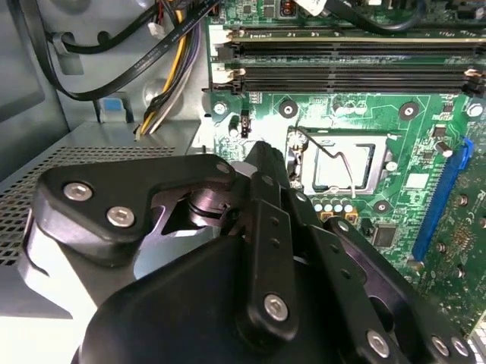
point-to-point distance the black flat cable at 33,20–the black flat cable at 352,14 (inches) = 5.4
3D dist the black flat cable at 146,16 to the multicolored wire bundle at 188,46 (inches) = 1.3
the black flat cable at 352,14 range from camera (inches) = 5.5
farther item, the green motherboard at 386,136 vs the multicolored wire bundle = green motherboard
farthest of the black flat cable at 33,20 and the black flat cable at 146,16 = black flat cable at 146,16
